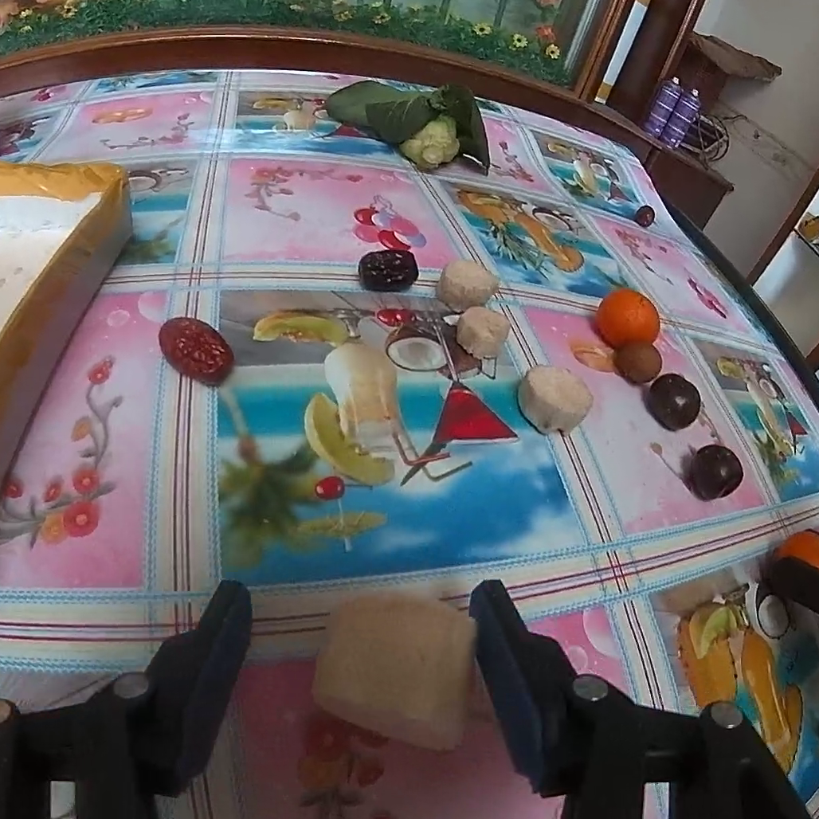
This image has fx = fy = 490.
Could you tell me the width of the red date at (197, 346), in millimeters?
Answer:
19 millimeters.
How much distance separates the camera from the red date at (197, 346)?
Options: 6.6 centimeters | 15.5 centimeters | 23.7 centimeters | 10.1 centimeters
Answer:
15.5 centimeters
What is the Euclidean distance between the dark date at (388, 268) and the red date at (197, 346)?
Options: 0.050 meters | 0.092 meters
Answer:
0.092 meters
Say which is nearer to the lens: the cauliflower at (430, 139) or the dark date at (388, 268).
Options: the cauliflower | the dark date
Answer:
the dark date
